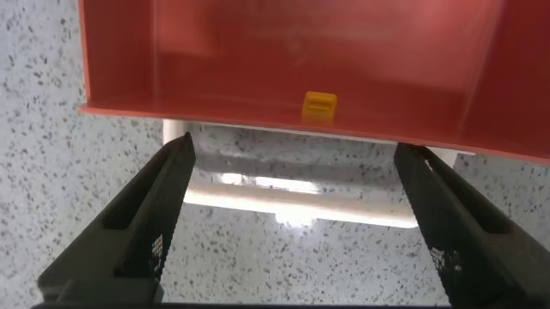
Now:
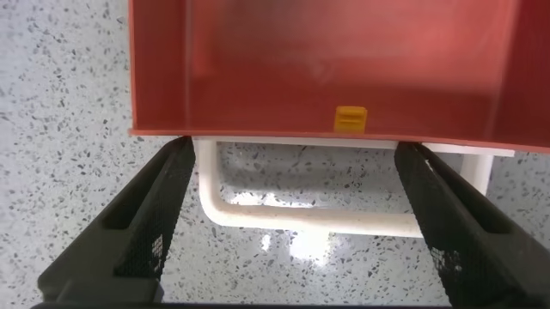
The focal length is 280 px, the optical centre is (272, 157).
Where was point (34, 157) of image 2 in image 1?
out of view
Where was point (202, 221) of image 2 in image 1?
hidden
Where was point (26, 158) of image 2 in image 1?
out of view
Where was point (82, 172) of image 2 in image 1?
[40, 81]
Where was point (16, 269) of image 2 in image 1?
out of view
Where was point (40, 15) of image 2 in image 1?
out of view
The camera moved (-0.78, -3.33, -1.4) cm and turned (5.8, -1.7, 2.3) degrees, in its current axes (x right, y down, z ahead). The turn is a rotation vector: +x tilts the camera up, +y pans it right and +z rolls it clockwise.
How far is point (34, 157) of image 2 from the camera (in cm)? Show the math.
In image 1: out of view, so can't triangulate
Estimated depth: about 19.0 cm
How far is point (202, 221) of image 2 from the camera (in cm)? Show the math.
In image 1: hidden, so can't triangulate
Estimated depth: about 19.4 cm
